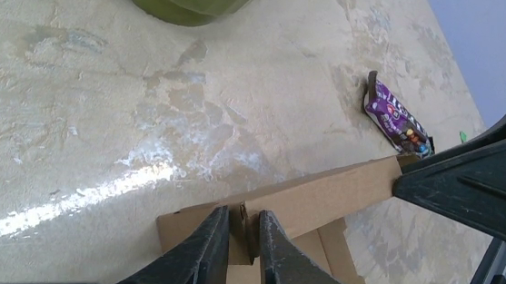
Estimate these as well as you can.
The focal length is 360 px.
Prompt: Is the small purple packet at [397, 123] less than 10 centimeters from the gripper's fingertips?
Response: No.

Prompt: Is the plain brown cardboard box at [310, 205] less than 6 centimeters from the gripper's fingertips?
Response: Yes.

